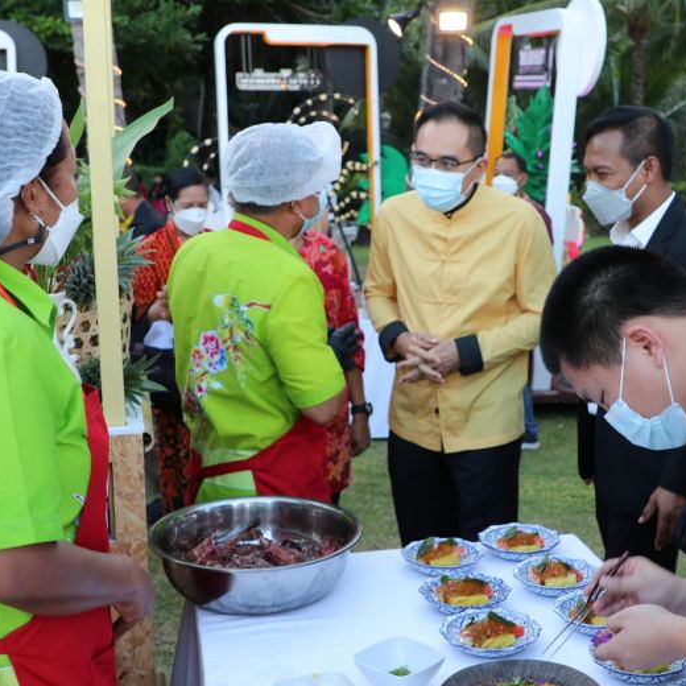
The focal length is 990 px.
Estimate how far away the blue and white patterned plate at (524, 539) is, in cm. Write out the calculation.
Edges: (483, 546), (559, 535)
Physical size ≈ 19.2 cm
Size in pixels = √((559 − 483)² + (546 − 535)²) = 77 px
Depth = focal length × physical size ÷ size in pixels = 990 × 19.2 ÷ 77 = 246.9 cm
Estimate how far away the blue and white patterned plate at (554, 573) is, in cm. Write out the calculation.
Edges: (515, 569), (588, 582)
Physical size ≈ 16.9 cm
Size in pixels = √((588 − 515)² + (582 − 569)²) = 74 px
Depth = focal length × physical size ÷ size in pixels = 990 × 16.9 ÷ 74 = 226.1 cm
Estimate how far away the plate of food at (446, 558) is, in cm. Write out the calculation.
Edges: (404, 560), (482, 550)
Physical size ≈ 18.9 cm
Size in pixels = √((482 − 404)² + (560 − 550)²) = 79 px
Depth = focal length × physical size ÷ size in pixels = 990 × 18.9 ÷ 79 = 236.8 cm
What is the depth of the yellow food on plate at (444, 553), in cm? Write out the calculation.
Edges: (415, 554), (467, 554)
Physical size ≈ 12.4 cm
Size in pixels = 467 − 415 = 52 px
Depth = focal length × physical size ÷ size in pixels = 990 × 12.4 ÷ 52 = 236.1 cm
